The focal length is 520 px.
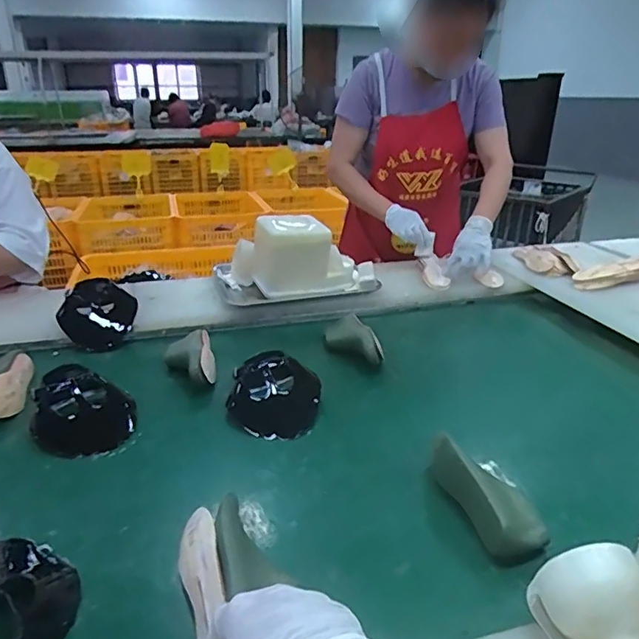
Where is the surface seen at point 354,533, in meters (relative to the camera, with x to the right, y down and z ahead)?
(0.045, 0.272, 0.661)

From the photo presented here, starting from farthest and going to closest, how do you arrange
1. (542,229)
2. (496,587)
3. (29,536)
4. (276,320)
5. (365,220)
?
(542,229), (365,220), (276,320), (29,536), (496,587)

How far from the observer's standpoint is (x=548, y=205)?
253.6 cm

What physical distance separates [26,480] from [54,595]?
0.23 m

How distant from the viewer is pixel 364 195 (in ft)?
4.73

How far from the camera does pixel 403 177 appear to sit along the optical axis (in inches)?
58.07

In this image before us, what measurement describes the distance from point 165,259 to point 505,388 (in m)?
1.25

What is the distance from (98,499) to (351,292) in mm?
748

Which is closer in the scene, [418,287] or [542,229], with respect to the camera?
[418,287]

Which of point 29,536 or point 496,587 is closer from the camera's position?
point 496,587

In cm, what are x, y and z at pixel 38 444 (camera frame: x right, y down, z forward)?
(-44.6, 19.8, 82.0)

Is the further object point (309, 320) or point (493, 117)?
point (493, 117)

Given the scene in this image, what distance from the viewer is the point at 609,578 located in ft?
1.44

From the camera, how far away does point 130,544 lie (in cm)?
63.7

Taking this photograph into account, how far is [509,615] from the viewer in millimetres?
543

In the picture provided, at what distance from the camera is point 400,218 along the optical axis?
1430 millimetres

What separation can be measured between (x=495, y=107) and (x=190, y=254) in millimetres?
1051

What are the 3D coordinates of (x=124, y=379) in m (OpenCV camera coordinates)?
(-0.386, 0.119, 1.030)

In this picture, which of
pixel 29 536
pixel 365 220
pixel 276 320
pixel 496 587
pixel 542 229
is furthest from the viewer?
pixel 542 229

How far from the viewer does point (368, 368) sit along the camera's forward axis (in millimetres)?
1041

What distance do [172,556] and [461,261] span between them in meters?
0.98

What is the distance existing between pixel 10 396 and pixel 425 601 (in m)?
0.75

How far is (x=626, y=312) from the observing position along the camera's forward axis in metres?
1.23
